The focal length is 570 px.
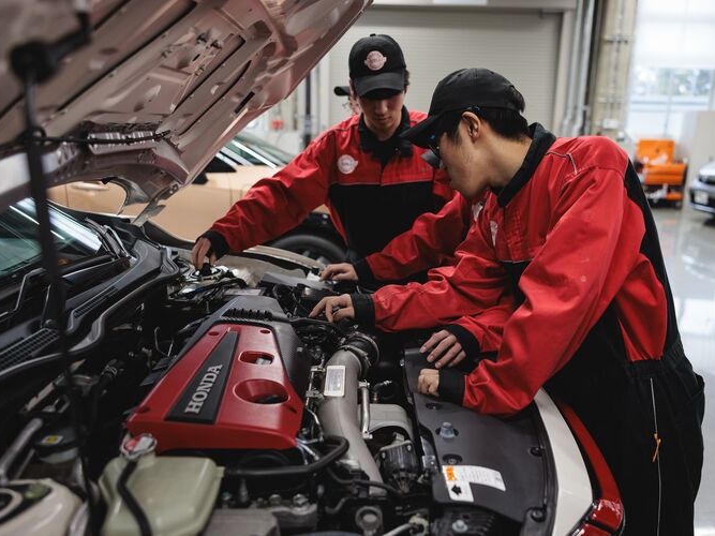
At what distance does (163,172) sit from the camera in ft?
5.41

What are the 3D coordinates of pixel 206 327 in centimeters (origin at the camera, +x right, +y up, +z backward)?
(-38, -15, -146)

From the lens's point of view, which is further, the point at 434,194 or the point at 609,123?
the point at 609,123

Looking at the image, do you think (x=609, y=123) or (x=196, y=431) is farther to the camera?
(x=609, y=123)

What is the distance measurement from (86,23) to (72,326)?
675mm

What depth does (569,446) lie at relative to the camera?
123cm

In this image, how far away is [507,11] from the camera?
797 cm

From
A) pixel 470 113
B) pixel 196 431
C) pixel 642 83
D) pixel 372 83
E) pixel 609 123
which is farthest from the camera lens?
pixel 642 83

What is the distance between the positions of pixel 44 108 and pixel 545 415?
3.83ft

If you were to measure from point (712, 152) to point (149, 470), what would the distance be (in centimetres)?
962

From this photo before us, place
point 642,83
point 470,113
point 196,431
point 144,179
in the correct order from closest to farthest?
point 196,431 < point 470,113 < point 144,179 < point 642,83

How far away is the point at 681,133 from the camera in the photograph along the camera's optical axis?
9041 millimetres

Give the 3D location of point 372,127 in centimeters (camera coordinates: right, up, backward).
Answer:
(6, 54, -221)

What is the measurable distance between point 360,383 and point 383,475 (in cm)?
33

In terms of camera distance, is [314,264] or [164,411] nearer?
[164,411]

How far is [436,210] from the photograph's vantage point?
233cm

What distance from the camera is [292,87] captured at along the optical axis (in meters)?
1.90

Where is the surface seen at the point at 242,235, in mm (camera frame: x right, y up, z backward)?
(-427, 122, -2156)

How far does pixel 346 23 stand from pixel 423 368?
1.01m

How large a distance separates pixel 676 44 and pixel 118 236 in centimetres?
943

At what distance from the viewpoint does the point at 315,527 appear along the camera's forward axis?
99 cm

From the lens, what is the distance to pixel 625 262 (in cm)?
126

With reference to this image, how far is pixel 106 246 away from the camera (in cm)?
172
